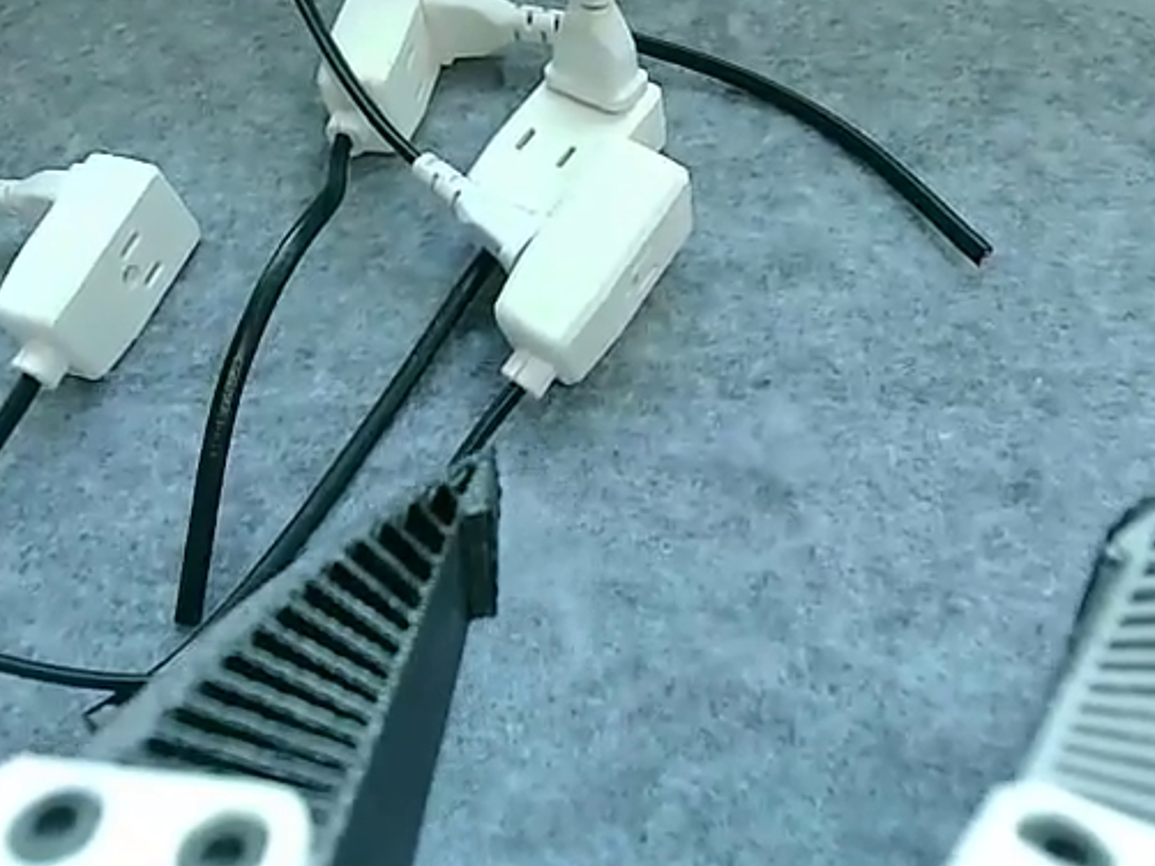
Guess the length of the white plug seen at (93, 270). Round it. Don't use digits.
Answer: five centimetres
